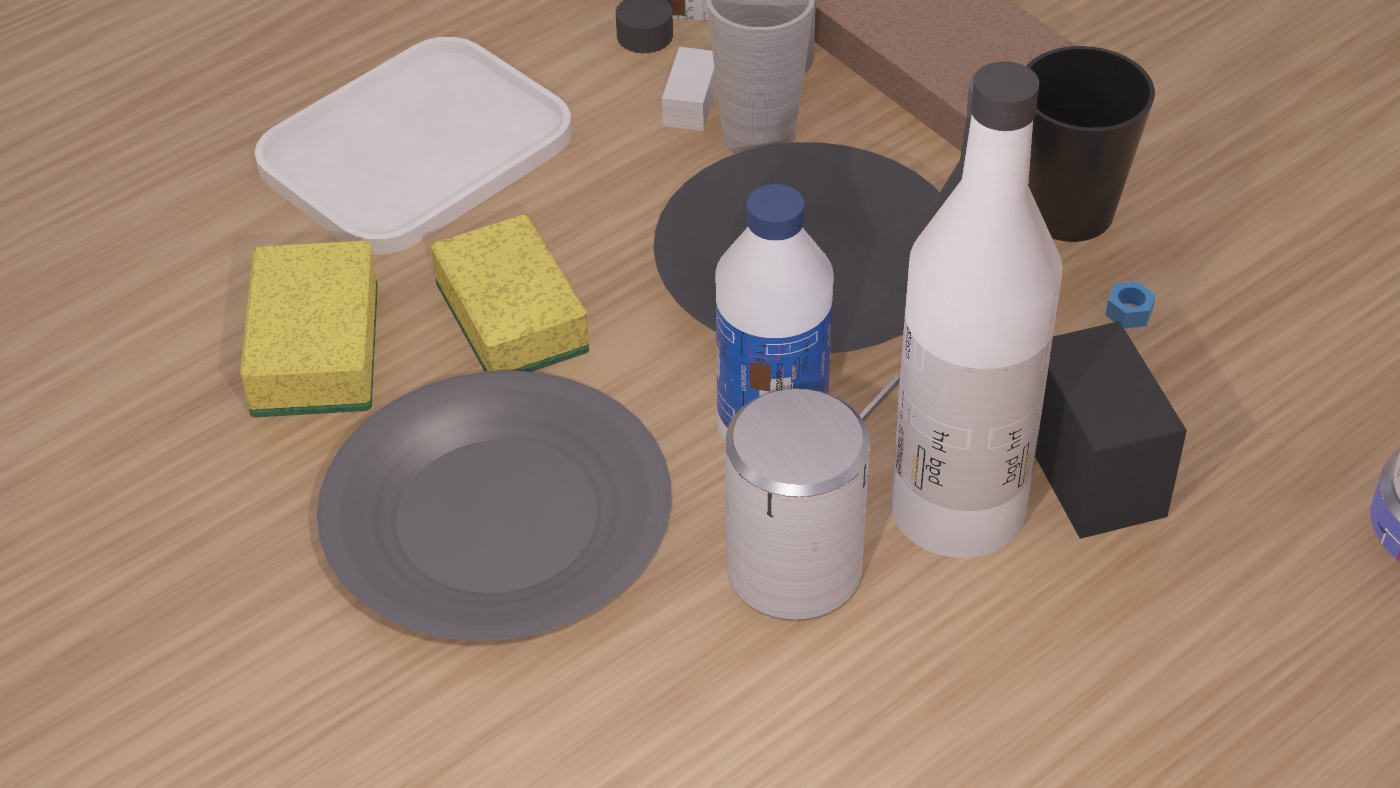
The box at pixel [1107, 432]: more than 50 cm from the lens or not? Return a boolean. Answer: True
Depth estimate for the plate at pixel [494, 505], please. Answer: 121.4 cm.
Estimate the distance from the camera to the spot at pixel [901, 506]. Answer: 118.9 cm.
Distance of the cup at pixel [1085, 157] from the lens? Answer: 129.8 cm.
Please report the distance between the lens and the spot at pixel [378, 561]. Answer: 117.9 cm.
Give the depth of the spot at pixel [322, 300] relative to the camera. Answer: 128.0 cm.
